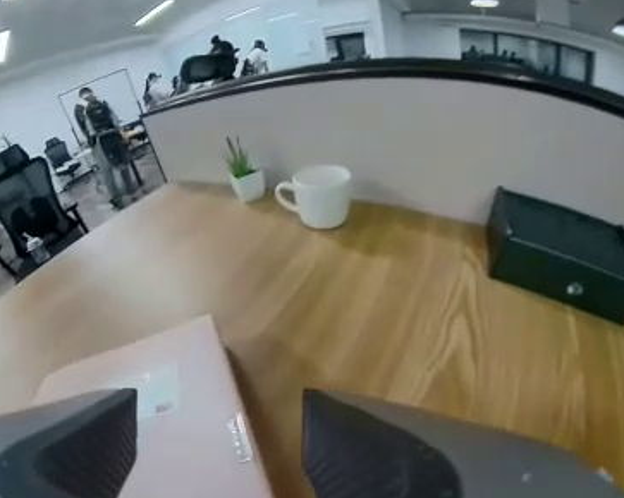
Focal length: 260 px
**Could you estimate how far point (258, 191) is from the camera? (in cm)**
58.2 cm

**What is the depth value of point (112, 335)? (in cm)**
28.3 cm

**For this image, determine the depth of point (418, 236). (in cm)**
45.2 cm

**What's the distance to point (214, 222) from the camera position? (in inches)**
20.6 in

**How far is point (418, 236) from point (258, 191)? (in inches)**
13.5 in

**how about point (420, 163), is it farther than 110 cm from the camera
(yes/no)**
no

